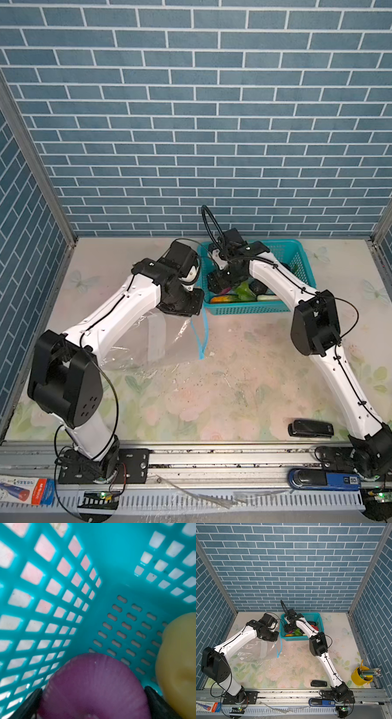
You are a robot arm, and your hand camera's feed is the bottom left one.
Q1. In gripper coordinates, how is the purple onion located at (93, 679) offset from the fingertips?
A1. right by 0.2 cm, up by 2.8 cm, back by 1.1 cm

